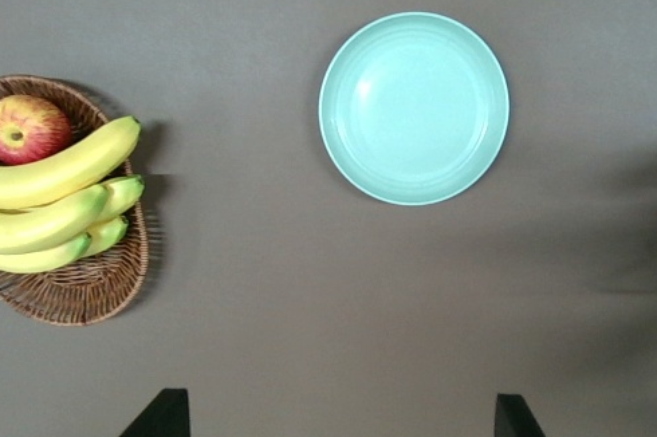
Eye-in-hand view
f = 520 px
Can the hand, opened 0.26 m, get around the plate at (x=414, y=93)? yes
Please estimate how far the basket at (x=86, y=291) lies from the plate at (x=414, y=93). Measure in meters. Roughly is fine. Close to 0.44 m.
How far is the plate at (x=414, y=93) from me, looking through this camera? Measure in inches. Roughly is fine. About 22 in.
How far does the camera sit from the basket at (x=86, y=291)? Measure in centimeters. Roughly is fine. It's roughly 61 cm from the lens.
